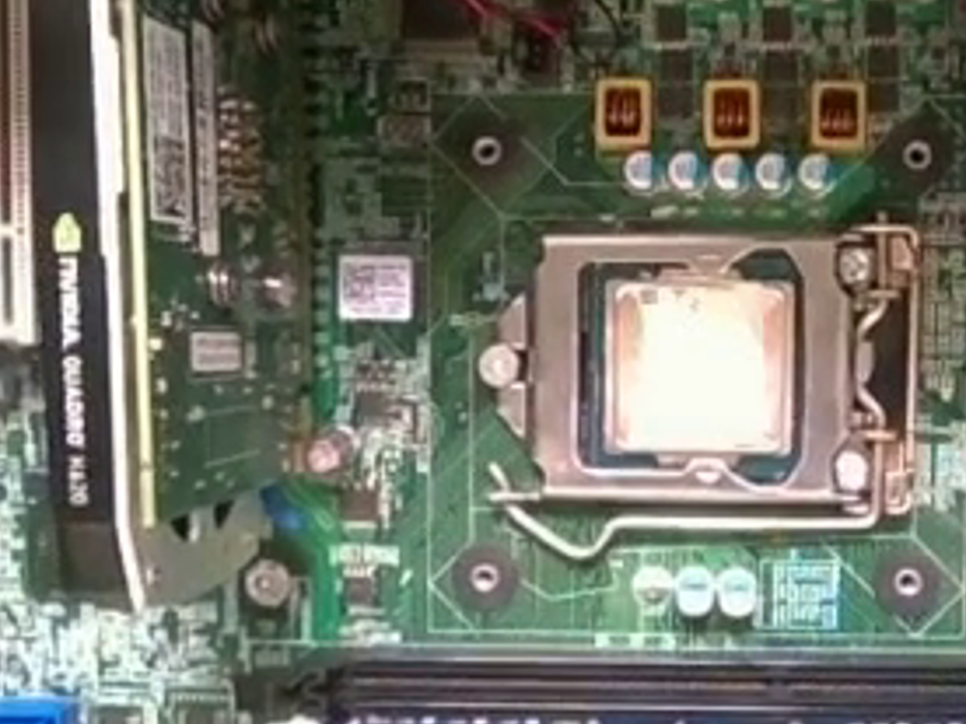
If the camera pans right, does the silver square processor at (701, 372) leave the frame earlier or later than whatever is at the centre right now?
later
In which direction, left or right, would the silver square processor travel across the frame if it were brought toward the middle?
left
If you stood in front of the camera facing into its lens, which hand would be on the side of the circuit board at (796, 82): left or right?
left
With x increasing rightward, is the step dx from the circuit board at (796, 82) to the image centre positive?
no
